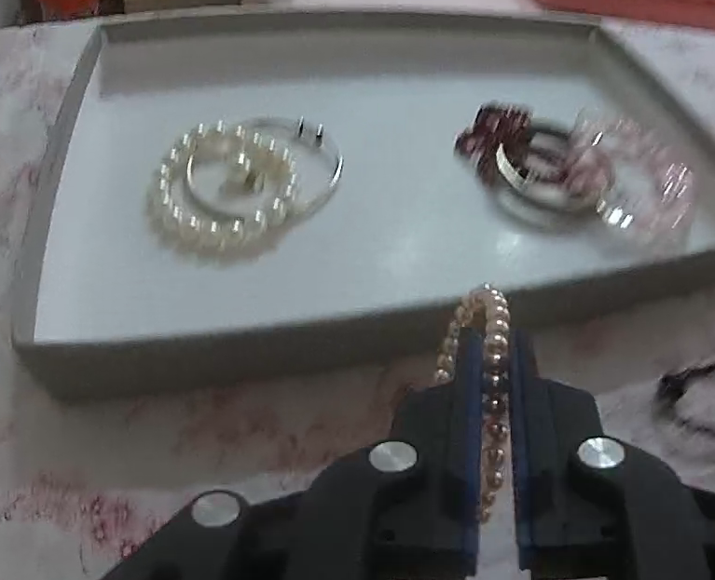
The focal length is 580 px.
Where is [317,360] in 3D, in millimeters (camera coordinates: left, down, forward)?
(14, 24, 191)

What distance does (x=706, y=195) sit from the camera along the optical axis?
0.268m

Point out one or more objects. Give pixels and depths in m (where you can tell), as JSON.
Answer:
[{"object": "pink pearl bracelet", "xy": [488, 333]}, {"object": "tray", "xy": [405, 324], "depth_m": 0.184}]

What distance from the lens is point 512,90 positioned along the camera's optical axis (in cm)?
32.3

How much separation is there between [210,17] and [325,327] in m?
0.213

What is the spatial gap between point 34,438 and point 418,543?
159mm

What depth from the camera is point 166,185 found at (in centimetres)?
23.9

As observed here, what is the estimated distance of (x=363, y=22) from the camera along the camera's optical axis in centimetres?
31.1

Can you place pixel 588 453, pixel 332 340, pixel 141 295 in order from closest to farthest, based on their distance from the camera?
pixel 588 453
pixel 332 340
pixel 141 295

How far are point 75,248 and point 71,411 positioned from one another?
71 mm

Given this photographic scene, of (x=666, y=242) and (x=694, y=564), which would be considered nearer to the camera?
(x=694, y=564)

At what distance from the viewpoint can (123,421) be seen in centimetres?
18.2

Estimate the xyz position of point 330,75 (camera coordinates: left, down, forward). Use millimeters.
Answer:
(19, -121, 312)

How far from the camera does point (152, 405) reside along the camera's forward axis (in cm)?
18.7

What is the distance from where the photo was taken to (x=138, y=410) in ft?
0.606

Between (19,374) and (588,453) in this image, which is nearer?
(588,453)

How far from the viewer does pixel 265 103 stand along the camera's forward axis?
0.293 m

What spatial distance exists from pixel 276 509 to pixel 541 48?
34.7cm
